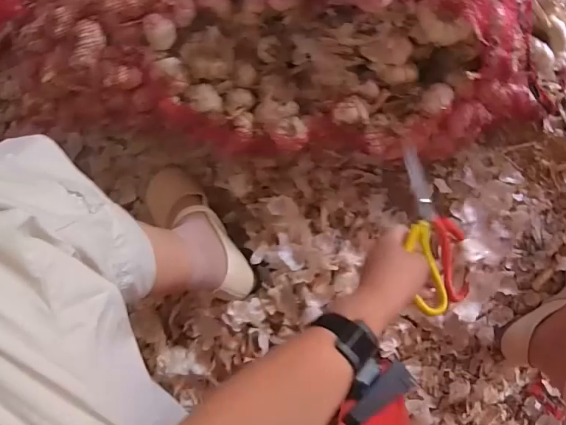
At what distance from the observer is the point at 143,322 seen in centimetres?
66.6

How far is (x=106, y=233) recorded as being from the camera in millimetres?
394

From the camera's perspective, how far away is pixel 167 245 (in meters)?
0.523

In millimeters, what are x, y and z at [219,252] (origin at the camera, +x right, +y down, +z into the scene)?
(-83, 51, 593)

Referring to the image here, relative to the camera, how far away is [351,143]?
25.36 inches

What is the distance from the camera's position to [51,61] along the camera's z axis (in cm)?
54.7

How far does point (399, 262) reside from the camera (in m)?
0.438

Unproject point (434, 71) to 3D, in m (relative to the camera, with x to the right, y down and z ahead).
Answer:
(0.199, -0.195, 0.568)

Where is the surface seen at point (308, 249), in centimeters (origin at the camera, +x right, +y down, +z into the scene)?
(3.5, 5.1, 63.5)

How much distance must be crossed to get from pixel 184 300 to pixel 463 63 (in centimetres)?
51.7

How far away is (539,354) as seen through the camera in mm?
535

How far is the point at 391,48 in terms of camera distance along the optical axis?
517 millimetres

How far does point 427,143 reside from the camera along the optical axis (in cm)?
58.0
